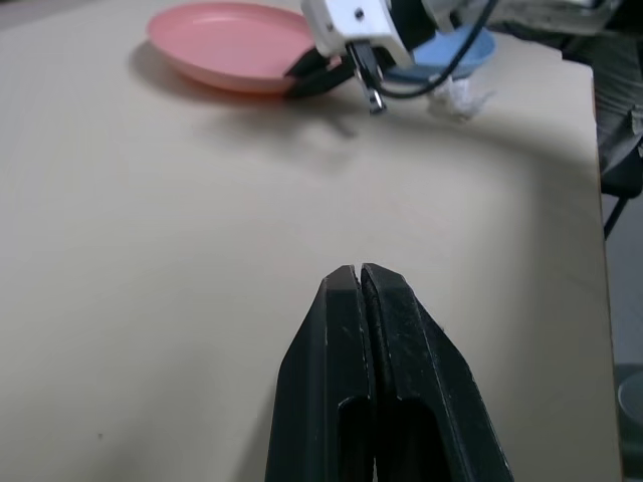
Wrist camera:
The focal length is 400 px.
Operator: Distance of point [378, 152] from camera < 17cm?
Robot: No
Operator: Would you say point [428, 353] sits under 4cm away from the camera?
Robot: No
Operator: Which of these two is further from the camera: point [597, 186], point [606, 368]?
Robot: point [597, 186]
